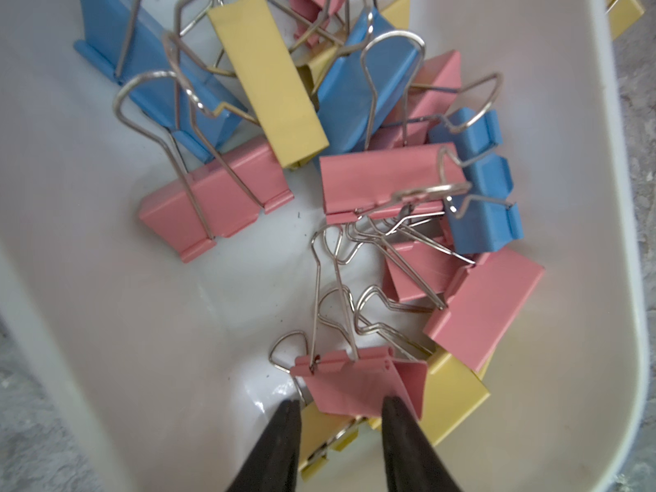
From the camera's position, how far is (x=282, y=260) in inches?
4.85

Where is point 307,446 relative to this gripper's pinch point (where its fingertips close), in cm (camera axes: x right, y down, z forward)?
(-1.3, 2.8, 2.3)

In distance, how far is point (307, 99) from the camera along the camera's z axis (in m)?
0.096

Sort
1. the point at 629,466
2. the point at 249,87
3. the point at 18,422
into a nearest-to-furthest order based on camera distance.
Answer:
the point at 249,87 → the point at 18,422 → the point at 629,466

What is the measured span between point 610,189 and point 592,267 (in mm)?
27

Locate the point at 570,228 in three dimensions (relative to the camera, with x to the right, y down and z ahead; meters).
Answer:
(0.088, -0.006, 0.096)

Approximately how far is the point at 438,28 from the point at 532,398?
158 millimetres

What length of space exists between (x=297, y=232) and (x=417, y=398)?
7.8 centimetres

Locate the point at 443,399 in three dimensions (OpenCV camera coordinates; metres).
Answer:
(0.051, 0.063, 0.118)

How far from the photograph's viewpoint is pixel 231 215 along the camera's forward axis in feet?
0.347

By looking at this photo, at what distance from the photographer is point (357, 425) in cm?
12.2

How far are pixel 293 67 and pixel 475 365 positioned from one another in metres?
0.130

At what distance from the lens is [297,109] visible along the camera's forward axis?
95mm

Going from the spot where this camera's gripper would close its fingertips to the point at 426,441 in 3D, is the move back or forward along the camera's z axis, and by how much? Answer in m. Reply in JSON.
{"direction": "back", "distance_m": 0.026}

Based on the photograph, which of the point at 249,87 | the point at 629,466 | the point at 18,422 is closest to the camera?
the point at 249,87

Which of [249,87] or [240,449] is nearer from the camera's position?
[249,87]

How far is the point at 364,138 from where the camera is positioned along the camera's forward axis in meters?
0.099

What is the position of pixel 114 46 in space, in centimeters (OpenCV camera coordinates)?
(-6.7, -5.9, 9.2)

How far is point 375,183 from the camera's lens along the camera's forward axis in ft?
0.316

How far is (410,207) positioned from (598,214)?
0.061 m

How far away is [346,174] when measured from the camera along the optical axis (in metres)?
0.096

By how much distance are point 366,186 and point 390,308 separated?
0.202ft

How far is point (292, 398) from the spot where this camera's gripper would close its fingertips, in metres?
0.042

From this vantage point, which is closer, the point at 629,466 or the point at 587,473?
the point at 587,473

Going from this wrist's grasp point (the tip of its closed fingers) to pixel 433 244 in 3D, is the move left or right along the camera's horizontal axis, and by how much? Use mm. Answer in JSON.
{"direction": "right", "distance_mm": 42}

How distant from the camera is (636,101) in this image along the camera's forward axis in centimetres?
16.8

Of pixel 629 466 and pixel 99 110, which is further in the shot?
pixel 629 466
